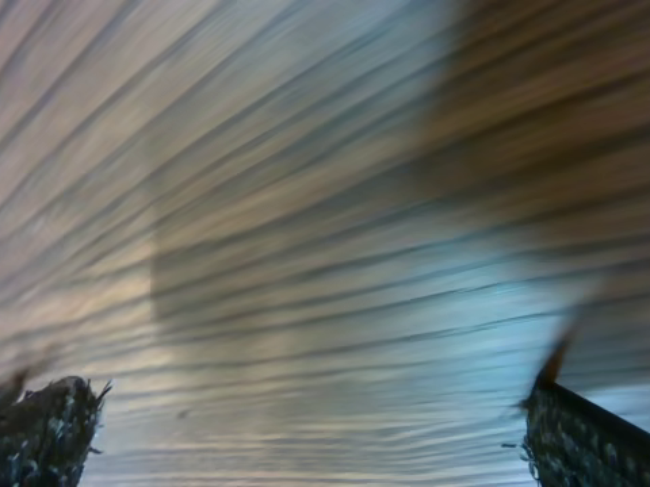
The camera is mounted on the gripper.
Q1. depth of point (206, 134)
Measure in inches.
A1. 3.4 in.

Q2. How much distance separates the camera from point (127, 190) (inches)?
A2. 3.9 in.

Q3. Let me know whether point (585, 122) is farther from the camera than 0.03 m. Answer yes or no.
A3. Yes.

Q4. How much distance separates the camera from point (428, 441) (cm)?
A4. 11.3 cm.

